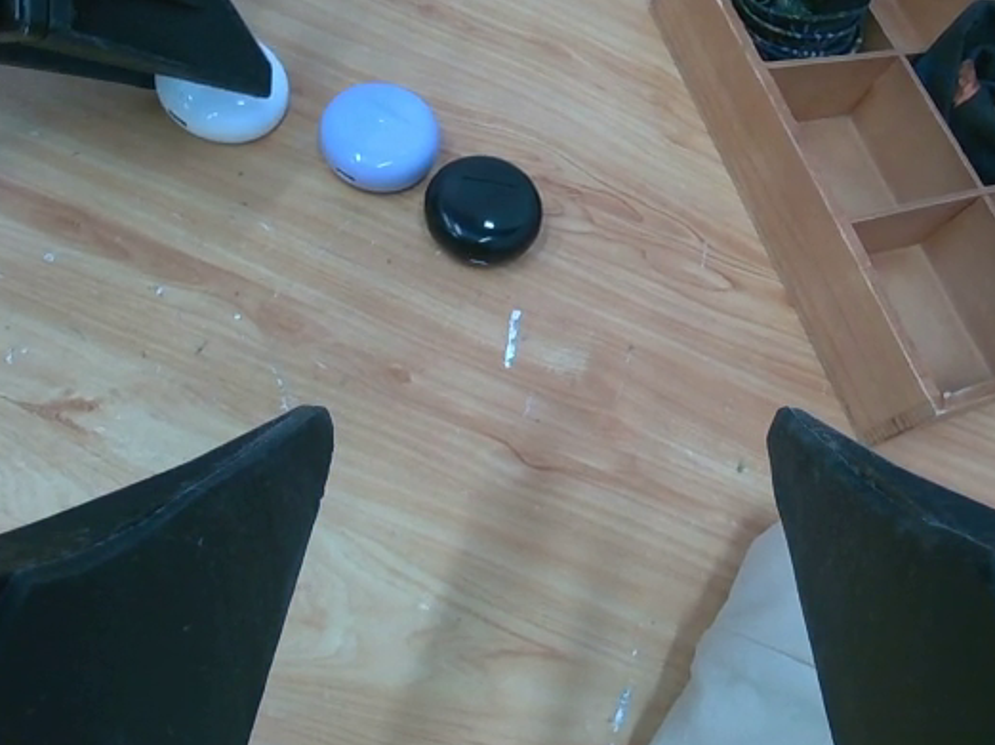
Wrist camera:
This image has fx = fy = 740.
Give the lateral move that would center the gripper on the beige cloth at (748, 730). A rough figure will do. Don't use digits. Right six centimetres
